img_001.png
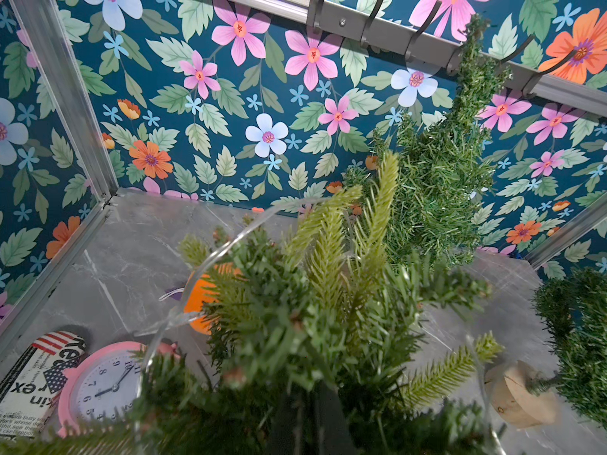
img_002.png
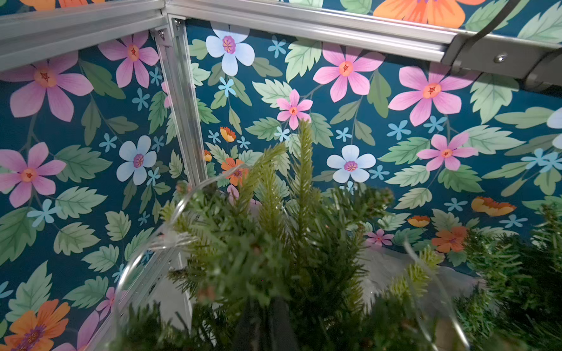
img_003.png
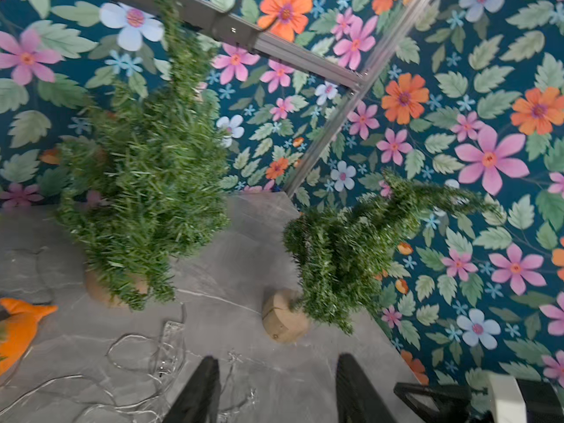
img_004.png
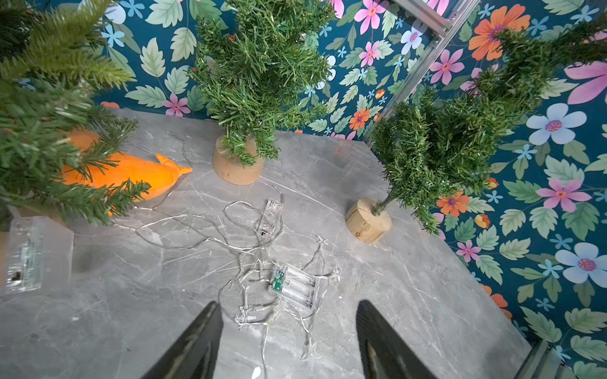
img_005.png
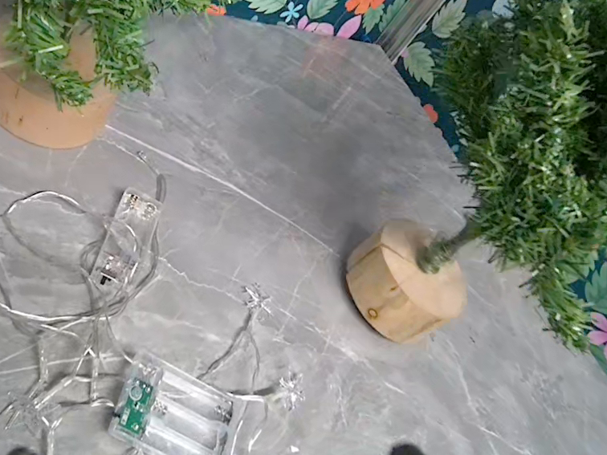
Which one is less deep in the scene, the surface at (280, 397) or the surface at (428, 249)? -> surface at (280, 397)
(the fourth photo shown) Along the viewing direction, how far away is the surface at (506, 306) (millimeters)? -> 583
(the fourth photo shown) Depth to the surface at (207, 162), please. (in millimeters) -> 462
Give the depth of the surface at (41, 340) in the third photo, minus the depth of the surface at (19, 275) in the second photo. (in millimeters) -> 171
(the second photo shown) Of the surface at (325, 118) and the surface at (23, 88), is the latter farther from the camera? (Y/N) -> N
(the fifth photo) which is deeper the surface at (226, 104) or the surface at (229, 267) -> surface at (226, 104)
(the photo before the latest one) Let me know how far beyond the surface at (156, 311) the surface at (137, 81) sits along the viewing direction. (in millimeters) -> 195
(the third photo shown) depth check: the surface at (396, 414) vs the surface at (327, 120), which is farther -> surface at (327, 120)
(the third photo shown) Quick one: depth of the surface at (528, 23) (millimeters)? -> 574
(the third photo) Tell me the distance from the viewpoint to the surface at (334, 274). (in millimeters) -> 462
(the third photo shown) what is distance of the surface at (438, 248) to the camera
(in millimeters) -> 751
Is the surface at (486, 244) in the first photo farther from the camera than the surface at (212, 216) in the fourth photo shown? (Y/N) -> Y
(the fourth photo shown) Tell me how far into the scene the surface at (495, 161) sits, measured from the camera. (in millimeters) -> 584
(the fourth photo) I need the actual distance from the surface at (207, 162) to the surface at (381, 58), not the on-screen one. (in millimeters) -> 590
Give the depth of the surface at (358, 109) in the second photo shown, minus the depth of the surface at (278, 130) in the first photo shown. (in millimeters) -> -166
